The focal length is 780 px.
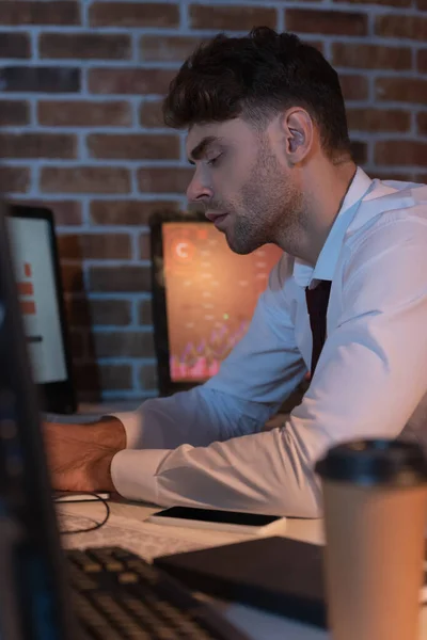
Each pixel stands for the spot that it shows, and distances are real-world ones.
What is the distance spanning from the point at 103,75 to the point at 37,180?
0.32m

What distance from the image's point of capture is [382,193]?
144 centimetres

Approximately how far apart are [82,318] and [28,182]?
0.38 metres

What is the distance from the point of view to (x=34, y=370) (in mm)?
351

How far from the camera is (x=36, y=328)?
5.97 ft

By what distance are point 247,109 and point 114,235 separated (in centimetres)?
68

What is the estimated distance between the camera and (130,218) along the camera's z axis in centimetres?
205

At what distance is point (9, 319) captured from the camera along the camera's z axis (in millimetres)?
338

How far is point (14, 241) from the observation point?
369 millimetres

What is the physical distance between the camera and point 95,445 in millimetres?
1361

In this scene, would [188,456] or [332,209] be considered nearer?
[188,456]

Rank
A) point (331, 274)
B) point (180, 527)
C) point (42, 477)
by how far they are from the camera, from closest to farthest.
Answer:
1. point (42, 477)
2. point (180, 527)
3. point (331, 274)

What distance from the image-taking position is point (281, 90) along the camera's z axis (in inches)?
59.0

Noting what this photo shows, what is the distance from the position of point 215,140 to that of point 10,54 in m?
0.80

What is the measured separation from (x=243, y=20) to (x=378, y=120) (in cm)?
45

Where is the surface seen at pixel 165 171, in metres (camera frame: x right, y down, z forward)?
(-0.12, -0.39, 2.06)

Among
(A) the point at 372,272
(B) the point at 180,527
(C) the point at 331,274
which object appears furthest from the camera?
(C) the point at 331,274

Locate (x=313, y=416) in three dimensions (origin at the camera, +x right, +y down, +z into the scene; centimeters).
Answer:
(13, 13, 106)

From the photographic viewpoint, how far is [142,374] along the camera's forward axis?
6.78 feet

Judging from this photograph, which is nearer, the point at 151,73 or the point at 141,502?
the point at 141,502

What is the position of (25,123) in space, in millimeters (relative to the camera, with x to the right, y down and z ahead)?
(-487, -509, 2021)

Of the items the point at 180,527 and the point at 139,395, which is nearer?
the point at 180,527

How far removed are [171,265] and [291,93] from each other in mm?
594
